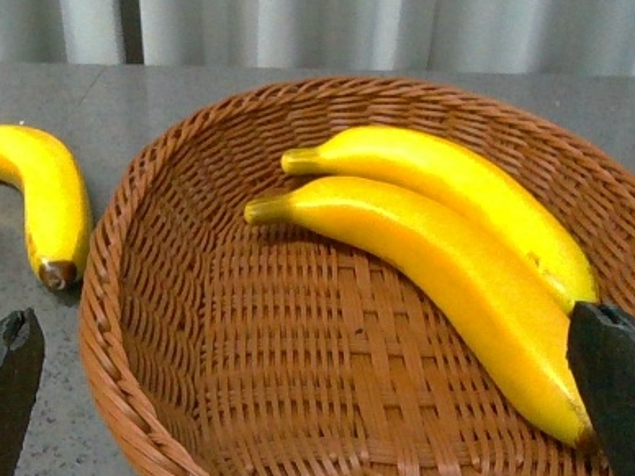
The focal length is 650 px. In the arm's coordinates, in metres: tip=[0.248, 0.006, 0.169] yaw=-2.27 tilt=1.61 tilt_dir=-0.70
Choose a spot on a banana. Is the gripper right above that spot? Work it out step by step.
Banana: pixel (499, 306)
Going straight down, the gripper lands: below the picture
Error right in the picture ≈ 0.101 m
Error up in the picture ≈ 0.140 m
Picture right, in the arm's axes = (cos(yaw), sin(yaw)) = (cos(-2.27), sin(-2.27)) = (-0.644, -0.765)
Picture up, in the arm's axes = (-sin(yaw), cos(yaw)) = (0.765, -0.644)
Move = error right × picture right + error up × picture up = 0.101 × (-0.644, -0.765) + 0.140 × (0.765, -0.644) = (0.042, -0.167) m
New position = tip + move = (0.248, 0.006) + (0.042, -0.167) = (0.290, -0.161) m
Distance to move = √(0.042² + (-0.167)²) = 0.172 m
Lined up (within 0.02 m)? 0.172 ≥ 0.02, so no
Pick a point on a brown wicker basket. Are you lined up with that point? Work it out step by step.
Brown wicker basket: pixel (295, 401)
Going straight down, the gripper lands: below the picture
Error right in the picture ≈ 0.013 m
Error up in the picture ≈ 0.120 m
Picture right, in the arm's axes = (cos(yaw), sin(yaw)) = (cos(-2.27), sin(-2.27)) = (-0.644, -0.765)
Picture up, in the arm's axes = (-sin(yaw), cos(yaw)) = (0.765, -0.644)
Move = error right × picture right + error up × picture up = 0.013 × (-0.644, -0.765) + 0.120 × (0.765, -0.644) = (0.083, -0.087) m
New position = tip + move = (0.248, 0.006) + (0.083, -0.087) = (0.331, -0.081) m
Distance to move = √(0.083² + (-0.087)²) = 0.120 m
Lined up (within 0.02 m)? 0.120 ≥ 0.02, so no
